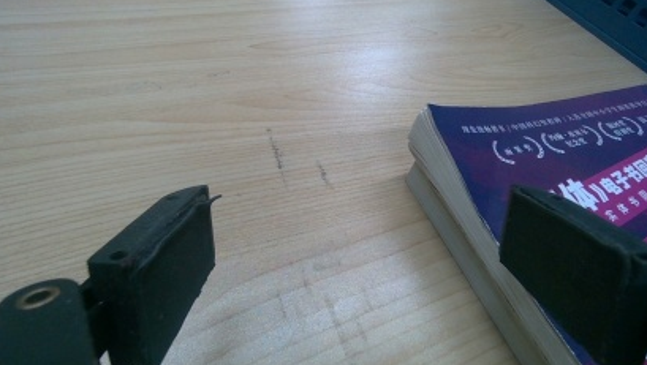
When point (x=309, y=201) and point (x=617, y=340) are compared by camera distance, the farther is point (x=309, y=201).
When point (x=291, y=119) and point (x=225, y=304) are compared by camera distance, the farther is point (x=291, y=119).
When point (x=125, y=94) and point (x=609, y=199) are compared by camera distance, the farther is point (x=125, y=94).
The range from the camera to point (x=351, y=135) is 7.9 inches.
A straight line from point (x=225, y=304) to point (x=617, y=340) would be 4.7 inches long.
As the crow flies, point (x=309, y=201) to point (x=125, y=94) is 4.9 inches.
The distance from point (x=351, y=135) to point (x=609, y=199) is 5.0 inches.
